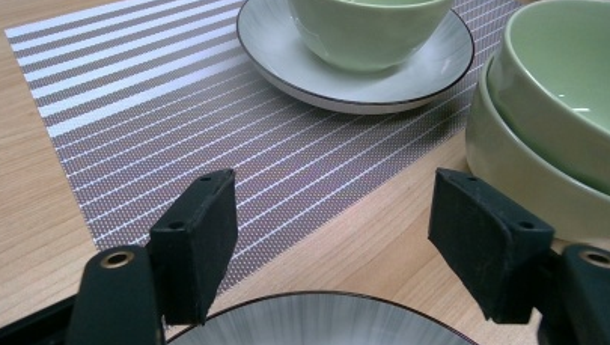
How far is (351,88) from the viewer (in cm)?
24.5

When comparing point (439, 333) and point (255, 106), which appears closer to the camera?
point (439, 333)

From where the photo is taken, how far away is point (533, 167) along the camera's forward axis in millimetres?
138

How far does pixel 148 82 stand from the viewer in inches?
9.73

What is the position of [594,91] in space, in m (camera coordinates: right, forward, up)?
(0.177, 0.200, 0.050)

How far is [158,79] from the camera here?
9.84 inches

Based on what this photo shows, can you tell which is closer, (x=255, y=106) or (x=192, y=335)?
(x=192, y=335)

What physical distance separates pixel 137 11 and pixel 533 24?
0.32m

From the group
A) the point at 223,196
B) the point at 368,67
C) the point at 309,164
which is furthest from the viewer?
the point at 368,67

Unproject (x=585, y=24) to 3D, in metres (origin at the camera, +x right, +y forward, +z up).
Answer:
(0.156, 0.182, 0.082)

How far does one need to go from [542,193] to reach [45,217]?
249 mm

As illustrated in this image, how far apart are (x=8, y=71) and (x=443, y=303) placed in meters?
0.34

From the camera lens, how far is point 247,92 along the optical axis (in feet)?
0.81

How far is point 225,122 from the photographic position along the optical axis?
22.6 centimetres

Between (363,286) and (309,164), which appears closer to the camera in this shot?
(363,286)

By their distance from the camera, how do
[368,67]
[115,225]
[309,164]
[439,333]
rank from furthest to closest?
[368,67] > [309,164] > [115,225] > [439,333]

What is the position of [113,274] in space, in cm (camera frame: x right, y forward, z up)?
(-3.6, 6.1, -1.9)

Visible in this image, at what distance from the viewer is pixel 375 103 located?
0.651ft

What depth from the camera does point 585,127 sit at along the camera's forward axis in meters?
0.12

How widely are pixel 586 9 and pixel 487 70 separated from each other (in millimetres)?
68

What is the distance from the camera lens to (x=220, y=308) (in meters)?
0.15

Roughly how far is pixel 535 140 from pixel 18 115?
304 millimetres

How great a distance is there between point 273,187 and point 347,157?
53 millimetres
